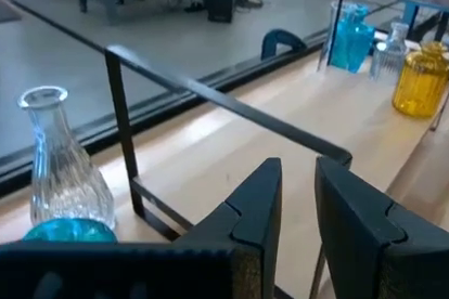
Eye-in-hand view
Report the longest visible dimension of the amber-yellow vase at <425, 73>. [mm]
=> Approximately 101 mm.
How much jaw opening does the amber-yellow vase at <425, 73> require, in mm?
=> Approximately 59 mm.
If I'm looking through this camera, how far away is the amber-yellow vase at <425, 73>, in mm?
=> Approximately 443 mm.
